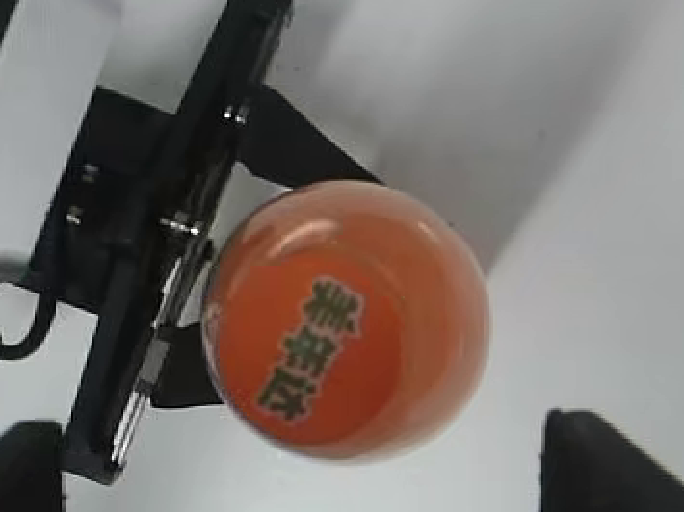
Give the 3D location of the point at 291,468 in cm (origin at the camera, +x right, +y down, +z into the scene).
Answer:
(-2.0, 8.6, 37.9)

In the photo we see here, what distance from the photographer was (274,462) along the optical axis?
38.0 centimetres

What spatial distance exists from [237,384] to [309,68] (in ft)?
0.854

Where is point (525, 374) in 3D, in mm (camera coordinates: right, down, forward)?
(71, 46, 369)

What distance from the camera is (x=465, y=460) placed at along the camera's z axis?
0.371 meters

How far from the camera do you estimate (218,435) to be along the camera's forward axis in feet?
1.253

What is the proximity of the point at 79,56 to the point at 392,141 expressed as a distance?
18.6 cm

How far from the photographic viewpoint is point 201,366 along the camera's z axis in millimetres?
273

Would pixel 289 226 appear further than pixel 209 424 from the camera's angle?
No

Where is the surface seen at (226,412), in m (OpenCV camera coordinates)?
(-0.047, 0.064, 0.382)

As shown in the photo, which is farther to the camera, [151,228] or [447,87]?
[447,87]

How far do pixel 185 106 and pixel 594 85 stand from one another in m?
0.171

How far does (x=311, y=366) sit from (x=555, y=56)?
26.6 centimetres

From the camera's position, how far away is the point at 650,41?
14.39 inches

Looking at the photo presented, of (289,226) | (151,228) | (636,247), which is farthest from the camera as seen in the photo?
(636,247)

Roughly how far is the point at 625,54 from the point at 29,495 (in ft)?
1.041

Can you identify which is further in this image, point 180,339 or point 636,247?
point 636,247

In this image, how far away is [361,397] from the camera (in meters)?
0.135

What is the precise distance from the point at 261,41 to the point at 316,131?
0.038m

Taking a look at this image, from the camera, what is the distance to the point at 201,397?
26.7 centimetres

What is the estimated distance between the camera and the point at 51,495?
0.110 meters

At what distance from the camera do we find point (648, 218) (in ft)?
1.195

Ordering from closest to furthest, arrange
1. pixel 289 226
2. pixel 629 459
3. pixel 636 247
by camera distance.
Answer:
pixel 629 459, pixel 289 226, pixel 636 247
